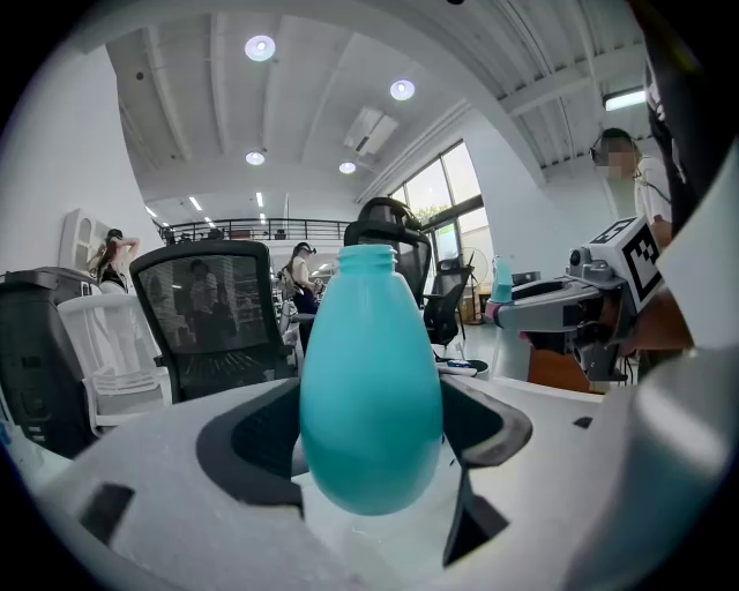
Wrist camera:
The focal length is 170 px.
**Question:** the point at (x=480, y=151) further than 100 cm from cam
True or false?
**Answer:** true

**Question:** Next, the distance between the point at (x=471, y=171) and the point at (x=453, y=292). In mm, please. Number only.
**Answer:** 3942

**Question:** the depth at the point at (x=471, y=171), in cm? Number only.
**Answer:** 331.7

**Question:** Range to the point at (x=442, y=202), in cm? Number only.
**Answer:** 425.6

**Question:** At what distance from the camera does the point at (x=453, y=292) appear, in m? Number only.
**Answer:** 1.395

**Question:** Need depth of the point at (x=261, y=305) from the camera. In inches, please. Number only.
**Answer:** 18.5

